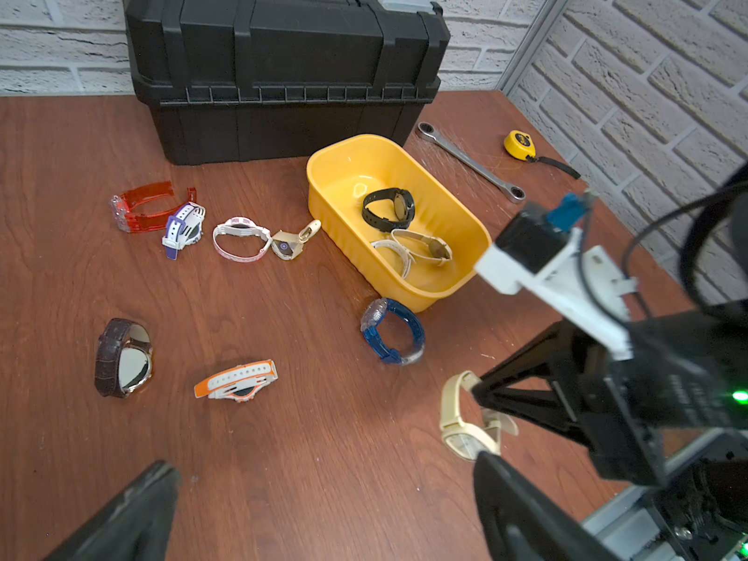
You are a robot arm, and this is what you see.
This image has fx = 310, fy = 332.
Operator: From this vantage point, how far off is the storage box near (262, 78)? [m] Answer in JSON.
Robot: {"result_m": 0.383}
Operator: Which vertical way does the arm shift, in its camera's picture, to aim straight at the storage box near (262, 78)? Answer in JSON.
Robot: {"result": "up"}
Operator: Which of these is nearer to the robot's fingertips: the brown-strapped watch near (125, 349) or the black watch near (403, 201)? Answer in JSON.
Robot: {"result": "brown-strapped watch"}
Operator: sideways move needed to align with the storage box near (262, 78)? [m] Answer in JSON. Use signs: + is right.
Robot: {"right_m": -0.083}
